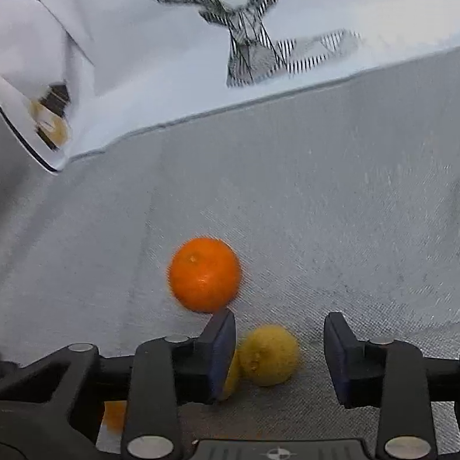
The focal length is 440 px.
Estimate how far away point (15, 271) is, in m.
0.291
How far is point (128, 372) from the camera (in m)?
0.088
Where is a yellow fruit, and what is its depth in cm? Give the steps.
Position in the image: (269, 352)
Opposite edges: (250, 379), (288, 332)
Apparent size = sqrt((288 - 250)^2 + (379 - 332)^2) = 60 px
Physical size: about 2.6 cm
Distance from the camera = focal length * physical size / apparent size = 440 * 2.6 / 60 = 19.1 cm
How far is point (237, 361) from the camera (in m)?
0.185
